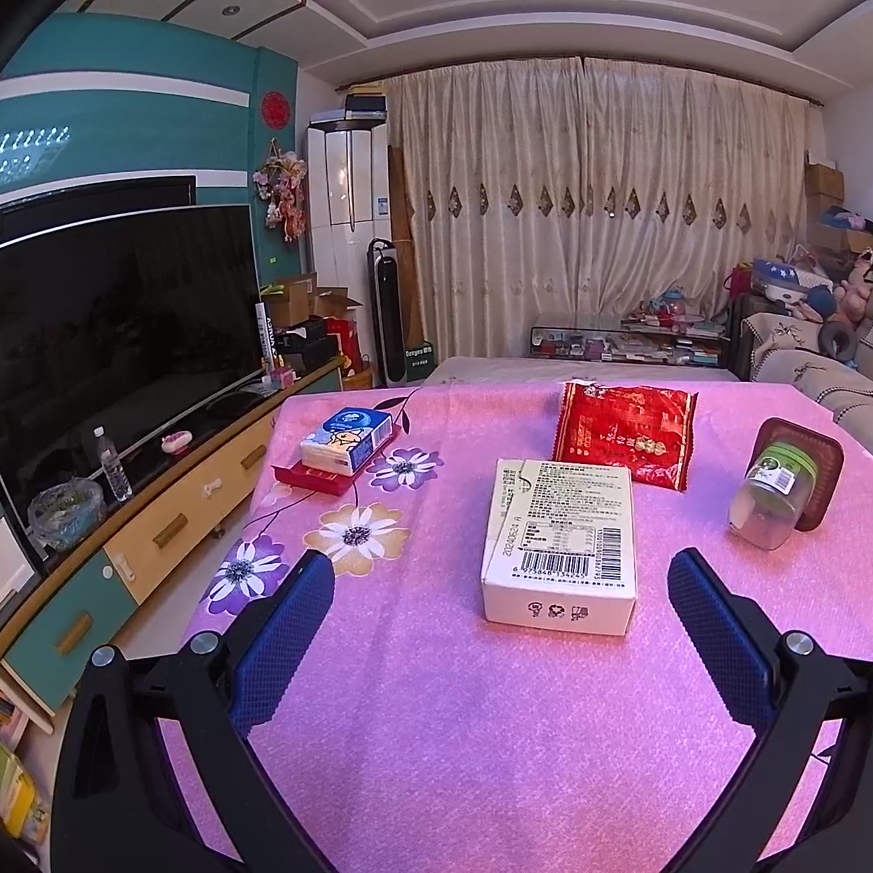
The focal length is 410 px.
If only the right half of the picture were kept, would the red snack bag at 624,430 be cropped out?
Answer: no
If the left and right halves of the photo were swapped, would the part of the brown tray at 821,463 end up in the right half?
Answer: no
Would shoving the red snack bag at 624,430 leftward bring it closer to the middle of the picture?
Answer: yes
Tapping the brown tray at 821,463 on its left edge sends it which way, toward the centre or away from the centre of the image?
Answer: away from the centre
